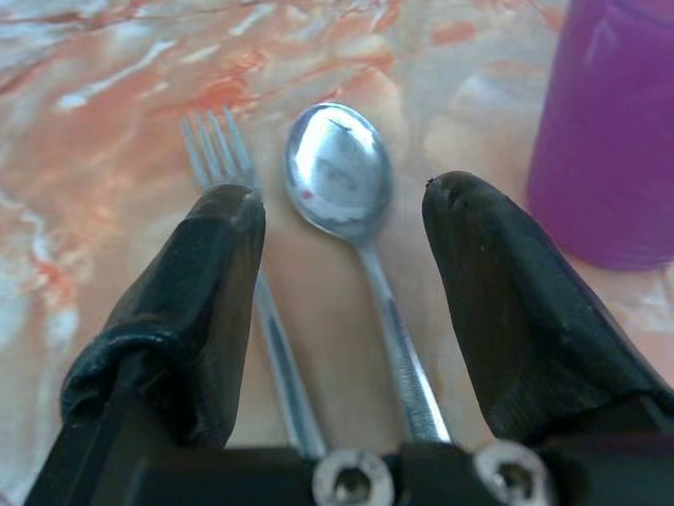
What depth does the camera see the point at x=422, y=368 at? A rough figure will do. Use a full sentence.
The depth of the point at x=422, y=368 is 116 mm.
If I'm looking through this camera, how far away is the point at x=171, y=197? A rough figure will do. Use a full sentence.
From where the picture was taken, the point at x=171, y=197 is about 172 mm away.
So how far away from us is the fork at x=228, y=170 in this picture? A rough figure will do. Use a full sentence.
Measured from the camera, the fork at x=228, y=170 is 175 mm away.
how far the fork at x=228, y=170 from the spoon at x=340, y=185
A rough figure will do. Use a full sentence.
The 3D distance between the fork at x=228, y=170 and the spoon at x=340, y=185 comes to 54 mm.
Please give distance of the point at x=301, y=380 from the point at x=270, y=193. A rough figure will do. Use a full sentence.
The real-world distance between the point at x=301, y=380 and the point at x=270, y=193 is approximately 74 mm.
Where along the depth axis is the spoon at x=340, y=185, counting from the camera? A rough figure will do. Use a full sentence.
The spoon at x=340, y=185 sits 151 mm from the camera.
